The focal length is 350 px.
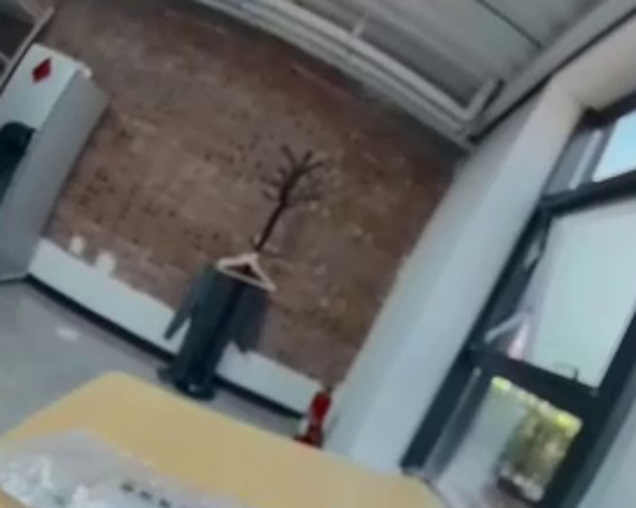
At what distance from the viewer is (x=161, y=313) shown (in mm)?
2657

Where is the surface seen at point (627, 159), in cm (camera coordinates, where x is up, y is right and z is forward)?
(54.8, 136.4, 124.7)

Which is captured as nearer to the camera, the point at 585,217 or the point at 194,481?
the point at 194,481

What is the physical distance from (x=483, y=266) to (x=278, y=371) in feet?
5.598

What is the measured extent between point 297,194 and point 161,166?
1.058m

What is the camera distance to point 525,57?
6.582 feet

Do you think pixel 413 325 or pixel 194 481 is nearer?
pixel 194 481

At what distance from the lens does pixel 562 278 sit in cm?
126.0

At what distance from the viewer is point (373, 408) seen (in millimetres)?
1458

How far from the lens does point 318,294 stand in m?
2.658

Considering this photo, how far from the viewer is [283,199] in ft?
8.129

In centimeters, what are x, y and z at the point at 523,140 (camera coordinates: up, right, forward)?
(63.5, 98.5, 160.9)

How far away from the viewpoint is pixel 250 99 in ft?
9.280

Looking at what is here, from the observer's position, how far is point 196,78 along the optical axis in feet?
9.335

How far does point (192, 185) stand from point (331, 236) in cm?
109.7

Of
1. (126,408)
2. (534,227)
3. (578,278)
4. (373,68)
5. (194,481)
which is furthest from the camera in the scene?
(373,68)

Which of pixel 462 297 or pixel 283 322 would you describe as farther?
pixel 283 322

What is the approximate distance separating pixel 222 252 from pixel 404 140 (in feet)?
5.277

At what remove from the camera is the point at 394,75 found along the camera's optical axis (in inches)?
98.59

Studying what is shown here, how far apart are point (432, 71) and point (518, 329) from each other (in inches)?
89.81

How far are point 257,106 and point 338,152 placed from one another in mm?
719

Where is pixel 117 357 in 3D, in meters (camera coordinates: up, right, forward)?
(-0.604, -1.360, 2.290)

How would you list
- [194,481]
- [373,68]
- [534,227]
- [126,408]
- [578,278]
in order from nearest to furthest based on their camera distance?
[194,481] < [126,408] < [578,278] < [534,227] < [373,68]
